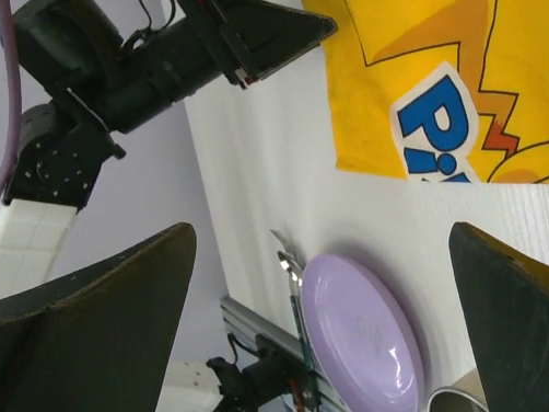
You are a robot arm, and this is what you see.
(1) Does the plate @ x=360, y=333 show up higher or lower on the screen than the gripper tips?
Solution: Lower.
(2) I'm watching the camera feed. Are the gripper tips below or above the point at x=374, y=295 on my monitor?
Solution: Above.
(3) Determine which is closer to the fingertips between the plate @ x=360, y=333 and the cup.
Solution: The cup.
